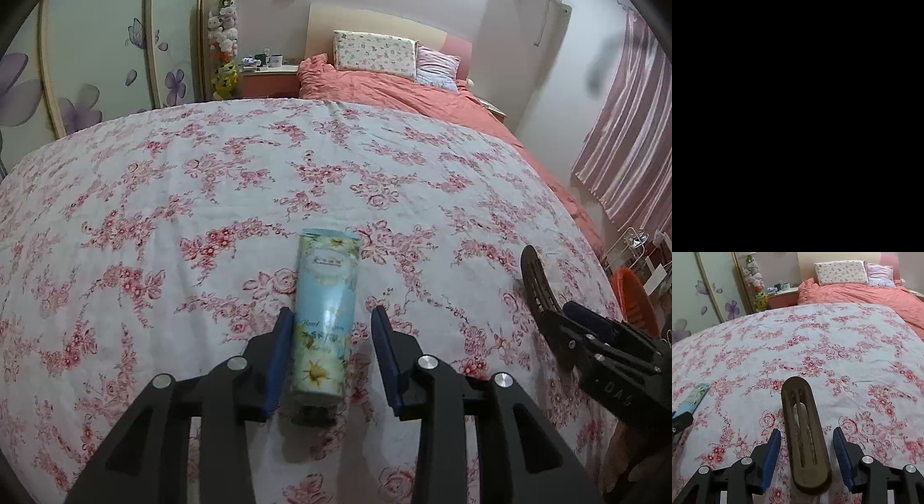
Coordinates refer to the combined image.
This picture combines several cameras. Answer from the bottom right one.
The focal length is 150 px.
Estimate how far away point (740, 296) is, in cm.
160.5
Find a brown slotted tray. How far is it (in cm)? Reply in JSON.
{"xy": [805, 438], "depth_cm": 11.6}
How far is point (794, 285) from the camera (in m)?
1.697
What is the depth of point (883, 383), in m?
0.157
